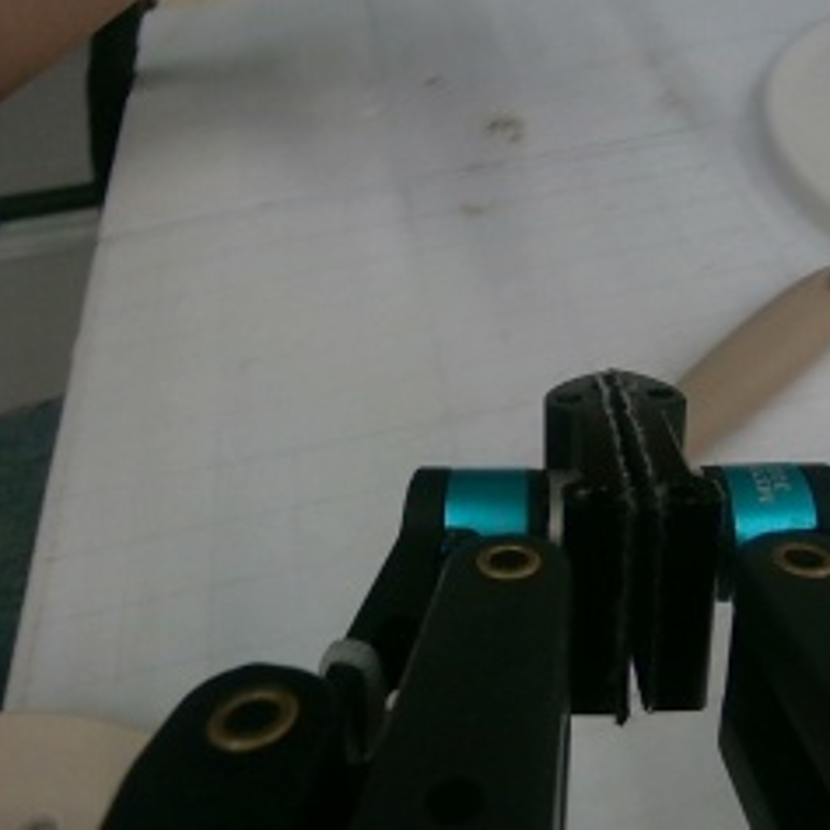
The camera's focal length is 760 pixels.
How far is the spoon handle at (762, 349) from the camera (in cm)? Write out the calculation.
Real size: about 2.2 cm
Edges: (743, 326), (790, 382)
Size in pixels = sqrt((790 - 743)^2 + (382 - 326)^2) = 73 px
Distance from the camera = focal length * real size / size in pixels = 760 * 2.2 / 73 = 22.9 cm
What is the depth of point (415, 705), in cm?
5.3
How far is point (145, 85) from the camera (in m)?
0.371
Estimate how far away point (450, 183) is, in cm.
30.8
